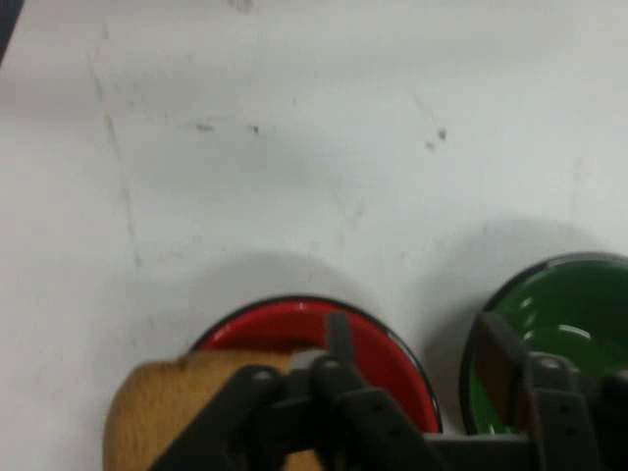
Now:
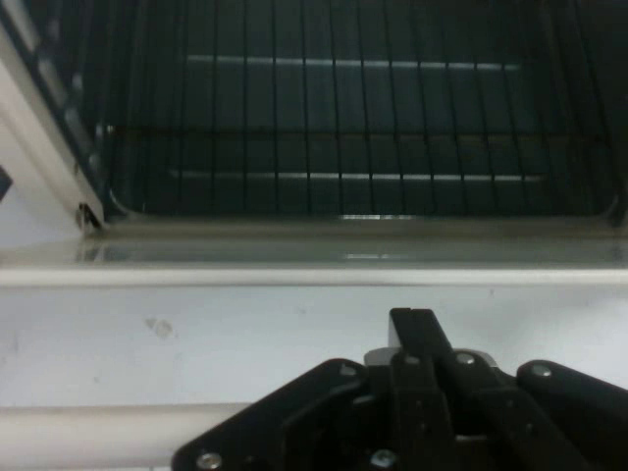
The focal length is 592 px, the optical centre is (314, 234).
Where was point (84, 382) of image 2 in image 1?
[174, 57]
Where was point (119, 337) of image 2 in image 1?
[199, 14]
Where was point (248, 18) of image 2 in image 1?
out of view
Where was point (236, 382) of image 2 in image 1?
[321, 42]
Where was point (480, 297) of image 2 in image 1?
out of view
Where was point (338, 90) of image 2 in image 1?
out of view
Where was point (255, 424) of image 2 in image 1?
on the gripper
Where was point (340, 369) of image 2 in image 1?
on the gripper
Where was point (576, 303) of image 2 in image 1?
out of view
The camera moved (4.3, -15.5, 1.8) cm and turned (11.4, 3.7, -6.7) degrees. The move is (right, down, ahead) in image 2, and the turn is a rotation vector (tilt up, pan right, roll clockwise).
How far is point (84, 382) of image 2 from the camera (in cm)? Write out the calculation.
In image 1: (174, 57)
Lens distortion: small
Without the rotation = (174, 57) rotated by (-11.4, -3.7, 6.7) degrees = (154, 161)
Disparity in y = 161 − 382 = -221 px
Pixels from centre = 161 − 234 = -73 px
Depth = (focal length × move down − pixels from centre × move ahead) / disparity = (592 × (-15.5) − (-73) × 1.8) / (-221) = (-9176 − (-131.4)) / (-221) = -9044.6 / (-221) = 40.9 cm
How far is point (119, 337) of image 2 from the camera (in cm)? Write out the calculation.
In image 1: (199, 14)
Lens distortion: small
Without the rotation = (199, 14) rotated by (-11.4, -3.7, 6.7) degrees = (185, 125)
Disparity in y = 125 − 337 = -212 px
Pixels from centre = 125 − 234 = -109 px
Depth = (focal length × move down − pixels from centre × move ahead) / disparity = (592 × (-15.5) − (-109) × 1.8) / (-212) = (-9176 − (-196.2)) / (-212) = -8979.8 / (-212) = 42.4 cm
